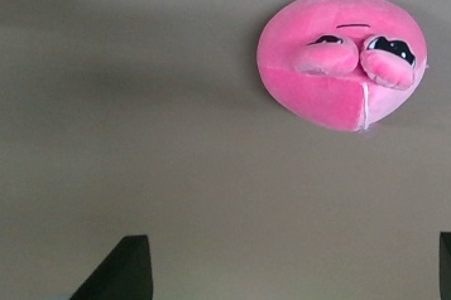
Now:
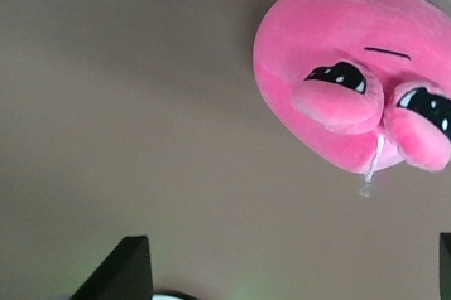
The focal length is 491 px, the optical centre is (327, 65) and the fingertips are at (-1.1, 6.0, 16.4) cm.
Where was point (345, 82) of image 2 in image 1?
[327, 41]
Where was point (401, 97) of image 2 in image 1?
[368, 44]
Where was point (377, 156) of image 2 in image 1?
[366, 102]
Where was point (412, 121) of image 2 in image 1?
[379, 55]
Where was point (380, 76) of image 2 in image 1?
[351, 38]
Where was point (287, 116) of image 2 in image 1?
[294, 98]
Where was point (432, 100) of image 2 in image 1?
[391, 43]
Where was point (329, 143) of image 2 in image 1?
[329, 105]
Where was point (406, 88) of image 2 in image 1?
[370, 39]
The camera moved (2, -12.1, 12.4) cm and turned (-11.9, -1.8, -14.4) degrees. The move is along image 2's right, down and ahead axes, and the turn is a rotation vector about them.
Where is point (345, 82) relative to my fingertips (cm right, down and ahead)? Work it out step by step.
Same point in image 1: (327, 41)
Lens distortion: small
Without the rotation = (327, 41) rotated by (11.9, 1.8, 14.4) degrees = (362, -60)
Parallax in y = -60 − 82 = -142 px
Pixels from centre = -60 − 65 = -125 px
Depth = (focal length × move down − pixels from centre × move ahead) / parallax = (491 × (-12.1) − (-125) × 12.4) / (-142) = (-5941.1 − (-1550)) / (-142) = -4391.1 / (-142) = 30.9 cm
Right of the camera = (x − centre x) × depth / focal length = (345 − 327) × 30.9 / 491 = 1.1 cm
Down from the camera = (y − centre y) × depth / focal length = (82 − 65) × 30.9 / 491 = 1.1 cm
Offset = (right, down, depth) − fingertips = (1.1, 1.1, 30.9) − (-1.1, 6.0, 16.4) = (2.2, -4.9, 14.5) cm
Between the fingers? no
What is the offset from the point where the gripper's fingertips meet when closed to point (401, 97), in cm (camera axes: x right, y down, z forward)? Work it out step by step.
Same point in image 1: (368, 44)
Lens distortion: small
Without the rotation = (368, 44) rotated by (11.9, 1.8, 14.4) degrees = (402, -46)
Parallax in y = -46 − 97 = -143 px
Pixels from centre = -46 − 65 = -111 px
Depth = (focal length × move down − pixels from centre × move ahead) / parallax = (491 × (-12.1) − (-111) × 12.4) / (-143) = (-5941.1 − (-1376.4)) / (-143) = -4564.7 / (-143) = 31.9 cm
Right of the camera = (x − centre x) × depth / focal length = (401 − 327) × 31.9 / 491 = 4.8 cm
Down from the camera = (y − centre y) × depth / focal length = (97 − 65) × 31.9 / 491 = 2.1 cm
Offset = (right, down, depth) − fingertips = (4.8, 2.1, 31.9) − (-1.1, 6.0, 16.4) = (5.9, -3.9, 15.5) cm
Between the fingers? no
